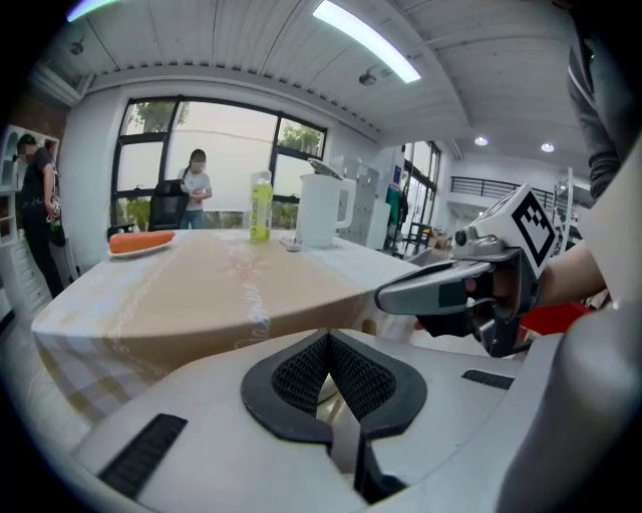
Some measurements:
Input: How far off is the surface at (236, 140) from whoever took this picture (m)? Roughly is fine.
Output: 1.9 m
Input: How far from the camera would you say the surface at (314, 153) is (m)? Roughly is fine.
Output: 2.6 m
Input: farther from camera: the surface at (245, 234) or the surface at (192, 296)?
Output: the surface at (245, 234)
